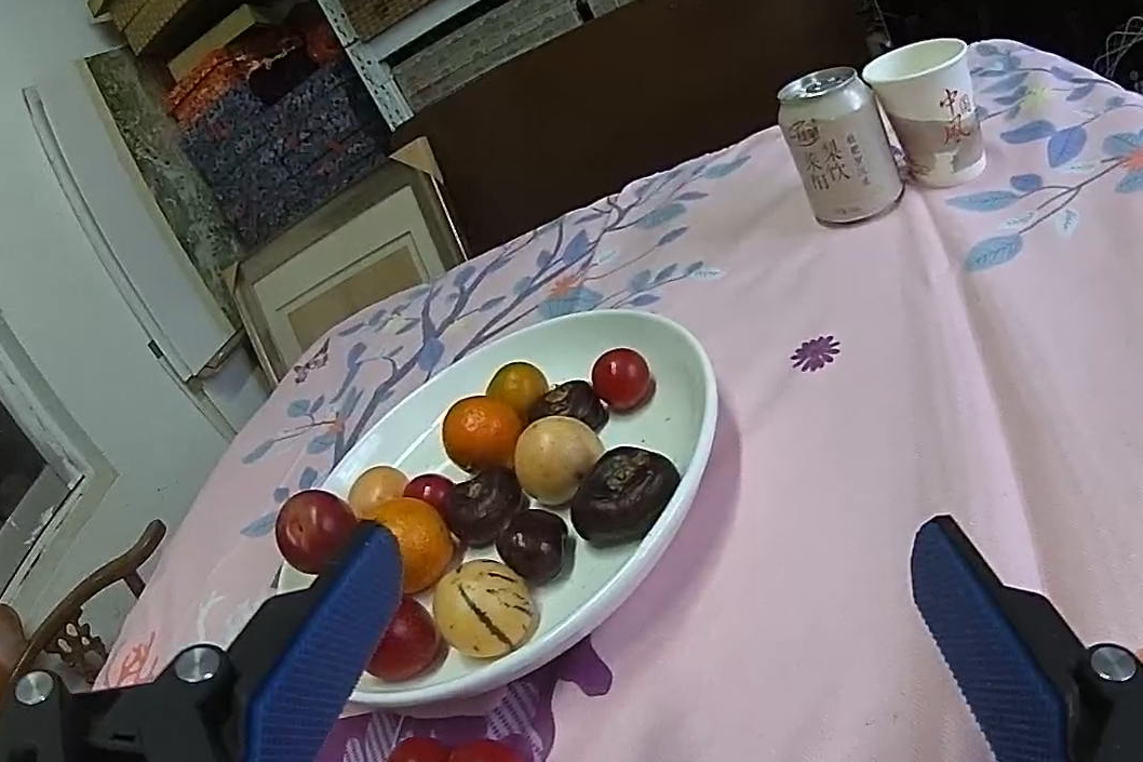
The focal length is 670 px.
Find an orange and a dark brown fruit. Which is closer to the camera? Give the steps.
Orange: pixel (478, 435), depth ≈ 32.3 cm
Dark brown fruit: pixel (628, 489), depth ≈ 25.8 cm
Comparison: 25.8 < 32.3
Closer: dark brown fruit
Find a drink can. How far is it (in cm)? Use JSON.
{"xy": [831, 122], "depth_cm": 37.6}
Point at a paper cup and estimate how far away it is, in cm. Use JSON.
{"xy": [922, 83], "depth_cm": 35.4}
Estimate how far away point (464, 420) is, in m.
0.327
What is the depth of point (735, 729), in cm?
18.8
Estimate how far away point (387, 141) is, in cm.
130.7
